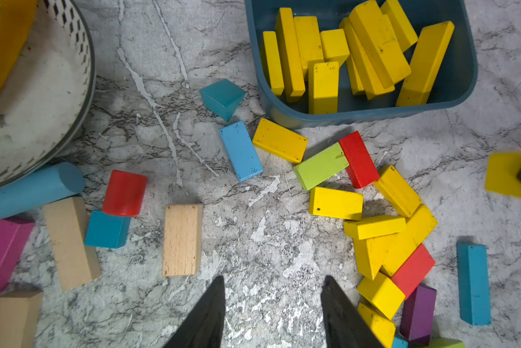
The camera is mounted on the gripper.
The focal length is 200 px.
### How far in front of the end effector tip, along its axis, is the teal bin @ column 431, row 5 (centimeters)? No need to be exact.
Approximately 23 cm.

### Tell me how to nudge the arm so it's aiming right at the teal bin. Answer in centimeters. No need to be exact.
19 cm right, then 14 cm up.

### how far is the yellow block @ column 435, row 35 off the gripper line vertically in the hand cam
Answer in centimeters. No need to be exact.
11 cm up.

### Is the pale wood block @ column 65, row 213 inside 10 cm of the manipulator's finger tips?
No.

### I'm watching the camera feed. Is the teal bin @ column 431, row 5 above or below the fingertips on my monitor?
Above.

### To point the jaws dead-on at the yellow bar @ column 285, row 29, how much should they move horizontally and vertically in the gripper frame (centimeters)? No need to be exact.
2 cm right, then 12 cm up.

